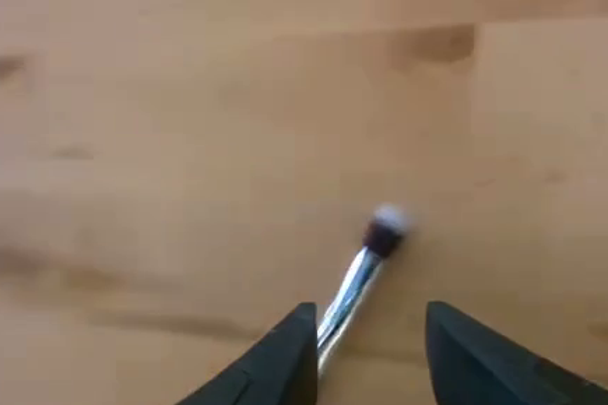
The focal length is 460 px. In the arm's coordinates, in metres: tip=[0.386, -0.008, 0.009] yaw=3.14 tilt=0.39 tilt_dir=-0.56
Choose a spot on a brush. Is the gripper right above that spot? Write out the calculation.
Brush: at (387, 228)
Where the gripper would land: (399, 300)
Offset right in the picture ≈ -0.003 m
Offset up in the picture ≈ 0.021 m
Picture right, in the arm's axes = (cos(yaw), sin(yaw)) = (cos(3.14), sin(3.14)) = (-1.000, 0.002)
Picture up, in the arm's axes = (-sin(yaw), cos(yaw)) = (-0.002, -1.000)
Move = offset right × picture right + offset up × picture up = -0.003 × (-1.000, 0.002) + 0.021 × (-0.002, -1.000) = (0.003, -0.021) m
New position = tip + move = (0.386, -0.008) + (0.003, -0.021) = (0.389, -0.029) m
Distance to move = √(0.003² + (-0.021)²) = 0.021 m
Lined up (within 0.02 m)? 0.021 ≥ 0.02, so no
